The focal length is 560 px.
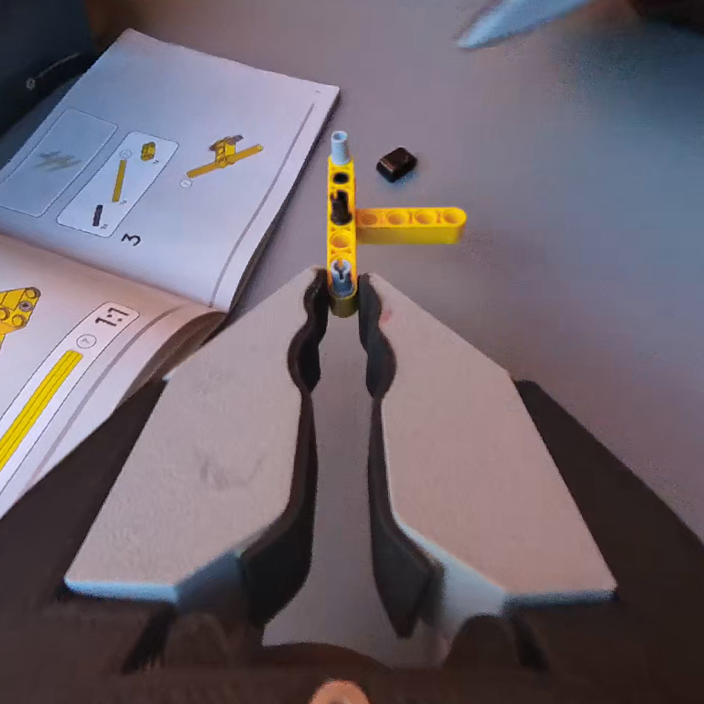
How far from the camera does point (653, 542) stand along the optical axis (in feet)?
0.232

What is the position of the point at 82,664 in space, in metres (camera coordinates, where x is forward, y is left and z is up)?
(0.058, 0.028, -0.032)

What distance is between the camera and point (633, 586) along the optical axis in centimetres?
6.6

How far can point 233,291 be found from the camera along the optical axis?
186mm

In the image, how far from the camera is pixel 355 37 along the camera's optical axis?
259 mm

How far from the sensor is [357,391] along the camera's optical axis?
0.182 m

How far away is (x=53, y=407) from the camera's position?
128 millimetres

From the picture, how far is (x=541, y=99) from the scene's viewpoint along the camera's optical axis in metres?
0.251

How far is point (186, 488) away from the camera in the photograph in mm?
77

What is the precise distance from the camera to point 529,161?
0.764ft
